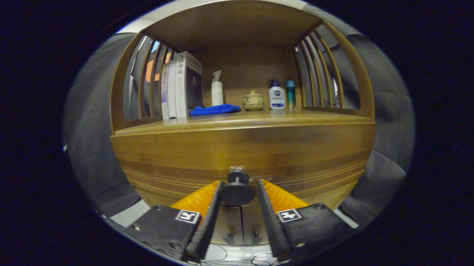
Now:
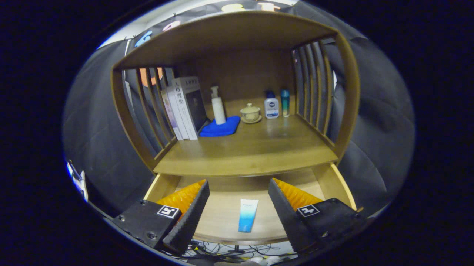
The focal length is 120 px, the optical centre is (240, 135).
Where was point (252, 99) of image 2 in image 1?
[255, 89]
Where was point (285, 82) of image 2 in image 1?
[290, 75]
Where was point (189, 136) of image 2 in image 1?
[177, 113]
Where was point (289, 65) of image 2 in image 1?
[293, 60]
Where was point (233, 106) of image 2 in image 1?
[234, 94]
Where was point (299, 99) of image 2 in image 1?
[305, 91]
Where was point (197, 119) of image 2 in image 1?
[192, 101]
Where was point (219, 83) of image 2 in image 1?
[222, 70]
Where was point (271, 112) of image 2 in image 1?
[276, 102]
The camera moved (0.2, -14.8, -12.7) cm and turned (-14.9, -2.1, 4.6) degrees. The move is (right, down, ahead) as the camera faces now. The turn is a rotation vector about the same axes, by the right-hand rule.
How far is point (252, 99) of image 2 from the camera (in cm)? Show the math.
Match in image 1: (255, 89)
Lens distortion: too large to triangulate
Depth ≈ 50.6 cm
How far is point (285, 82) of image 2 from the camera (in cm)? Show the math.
Match in image 1: (290, 75)
Lens distortion: too large to triangulate
Depth ≈ 44.7 cm
